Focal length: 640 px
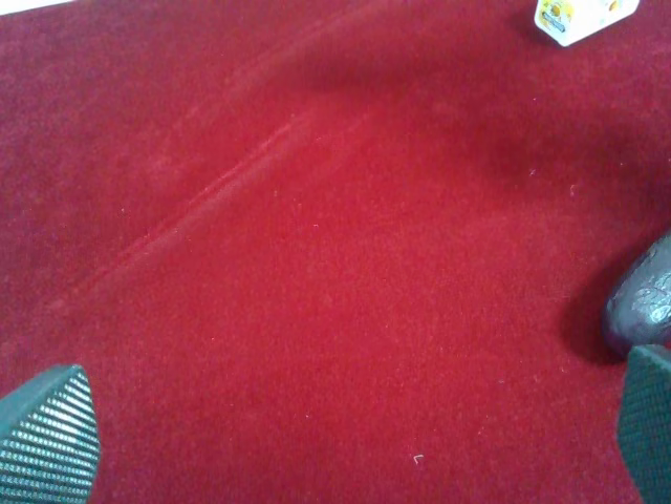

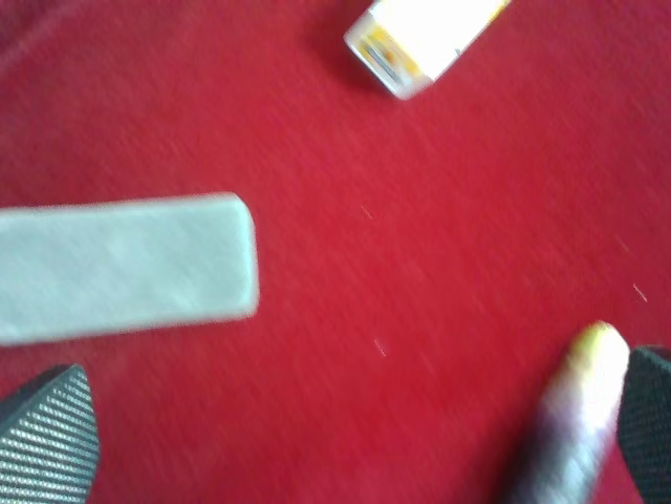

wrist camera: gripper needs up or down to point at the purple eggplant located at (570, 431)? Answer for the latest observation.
Down
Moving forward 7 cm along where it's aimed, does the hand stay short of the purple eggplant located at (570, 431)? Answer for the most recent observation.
Yes
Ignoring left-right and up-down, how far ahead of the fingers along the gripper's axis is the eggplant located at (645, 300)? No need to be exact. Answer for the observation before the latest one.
~22 cm
